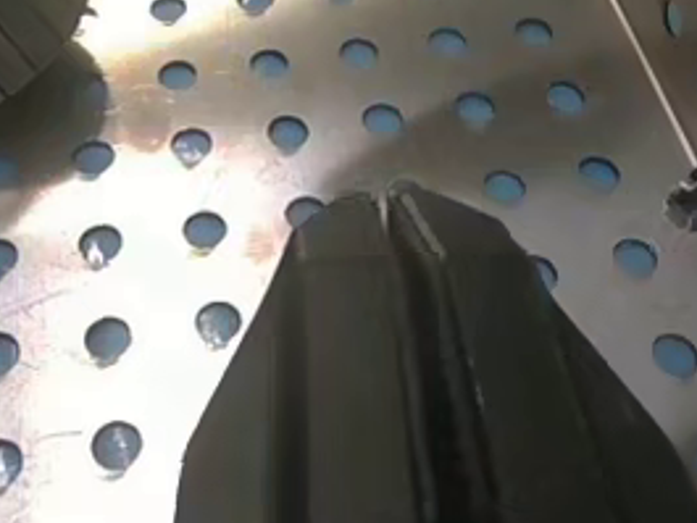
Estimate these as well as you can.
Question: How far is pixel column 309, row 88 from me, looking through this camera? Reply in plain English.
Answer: The distance between the camera and pixel column 309, row 88 comes out to 171 mm.

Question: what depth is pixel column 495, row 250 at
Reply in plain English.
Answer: Along the camera's viewing axis, pixel column 495, row 250 is 84 mm out.

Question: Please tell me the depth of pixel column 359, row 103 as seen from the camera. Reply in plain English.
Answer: Looking through the camera, pixel column 359, row 103 is about 170 mm away.

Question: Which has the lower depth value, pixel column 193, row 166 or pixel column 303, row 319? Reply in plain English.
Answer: Looking at pixel column 193, row 166 and pixel column 303, row 319, the camera sits closer to pixel column 303, row 319.

